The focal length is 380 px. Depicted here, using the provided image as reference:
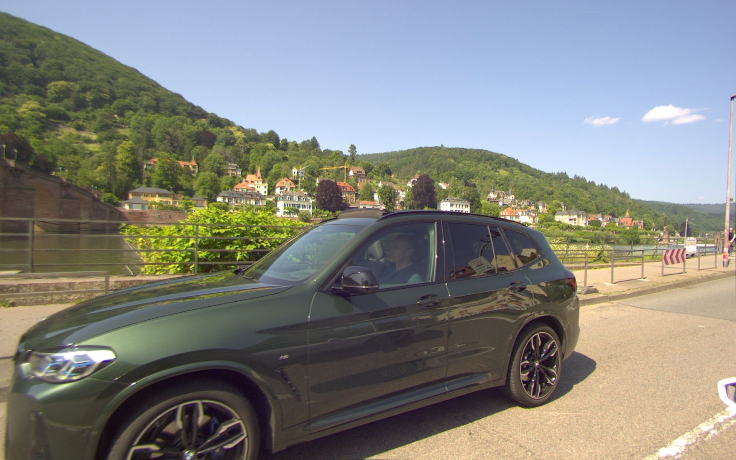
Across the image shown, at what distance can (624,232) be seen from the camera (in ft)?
56.6

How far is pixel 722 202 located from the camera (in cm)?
1660

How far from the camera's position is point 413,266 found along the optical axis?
3224mm

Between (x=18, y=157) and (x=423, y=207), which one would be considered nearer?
(x=423, y=207)

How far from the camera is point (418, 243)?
3.30 metres

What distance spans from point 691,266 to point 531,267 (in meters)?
14.7

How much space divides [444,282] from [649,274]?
474 inches

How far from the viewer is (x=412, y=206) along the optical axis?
340 cm

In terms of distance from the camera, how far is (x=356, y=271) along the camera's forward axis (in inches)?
95.6

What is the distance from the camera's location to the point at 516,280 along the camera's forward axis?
3.29 metres

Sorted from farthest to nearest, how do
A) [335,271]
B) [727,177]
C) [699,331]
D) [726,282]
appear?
[727,177] > [726,282] > [699,331] > [335,271]

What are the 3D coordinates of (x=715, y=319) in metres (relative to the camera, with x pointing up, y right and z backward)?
(-1.44, 5.98, -6.56)

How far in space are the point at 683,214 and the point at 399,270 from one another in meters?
24.7

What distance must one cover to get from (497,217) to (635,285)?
29.0 feet

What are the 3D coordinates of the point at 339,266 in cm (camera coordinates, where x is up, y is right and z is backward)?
(-21, -20, -242)

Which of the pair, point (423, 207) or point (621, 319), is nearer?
point (423, 207)

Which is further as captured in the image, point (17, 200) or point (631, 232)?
point (17, 200)

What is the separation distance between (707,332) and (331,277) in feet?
21.0

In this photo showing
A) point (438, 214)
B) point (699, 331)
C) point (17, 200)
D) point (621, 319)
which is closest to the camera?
point (438, 214)

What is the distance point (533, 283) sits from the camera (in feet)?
11.1

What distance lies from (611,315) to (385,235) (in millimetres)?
5921

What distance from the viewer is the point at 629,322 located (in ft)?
20.9

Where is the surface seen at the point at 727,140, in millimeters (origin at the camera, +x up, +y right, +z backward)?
(3892, 15654, -16559)
